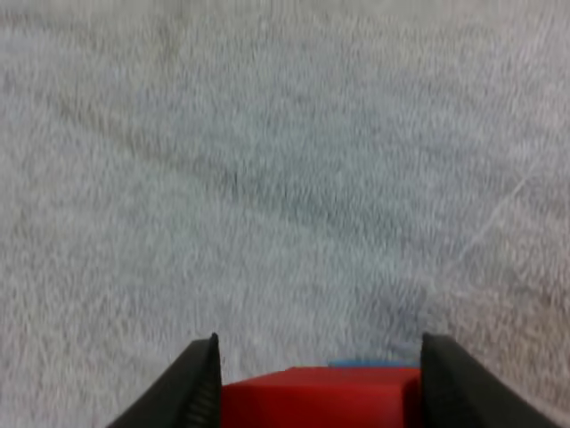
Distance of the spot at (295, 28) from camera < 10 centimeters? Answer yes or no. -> no
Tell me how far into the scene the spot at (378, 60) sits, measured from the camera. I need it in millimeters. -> about 249 millimeters
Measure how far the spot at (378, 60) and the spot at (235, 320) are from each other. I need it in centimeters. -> about 13.4 centimeters
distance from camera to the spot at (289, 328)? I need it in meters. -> about 0.231 meters
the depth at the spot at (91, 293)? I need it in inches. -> about 10.2 inches
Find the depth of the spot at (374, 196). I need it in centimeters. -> about 23.3 centimeters
